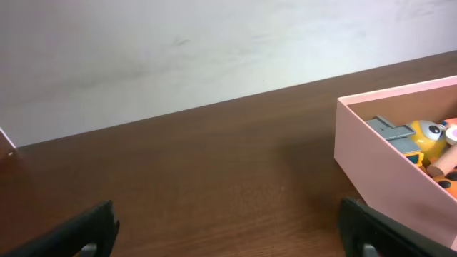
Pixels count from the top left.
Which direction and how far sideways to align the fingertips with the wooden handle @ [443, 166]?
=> Right: 22.3 cm
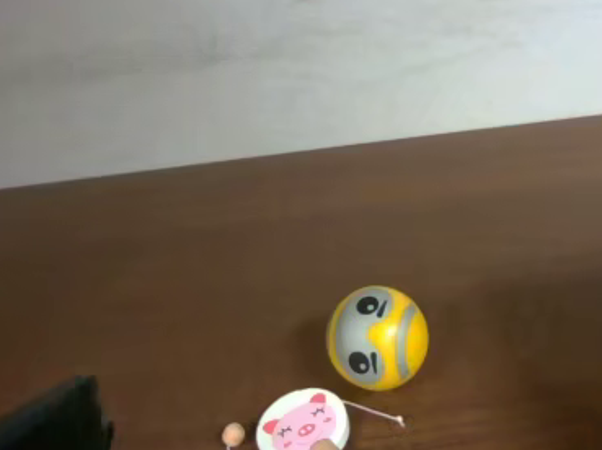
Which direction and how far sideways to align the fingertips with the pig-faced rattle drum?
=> Left: 3.3 cm
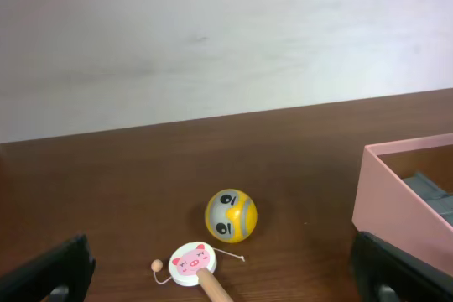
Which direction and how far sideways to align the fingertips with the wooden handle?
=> Left: 1.2 cm
